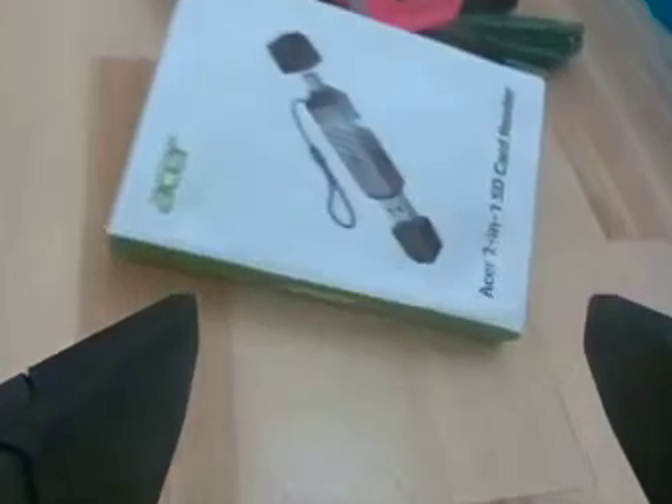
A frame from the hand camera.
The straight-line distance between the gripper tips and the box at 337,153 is 80 mm.
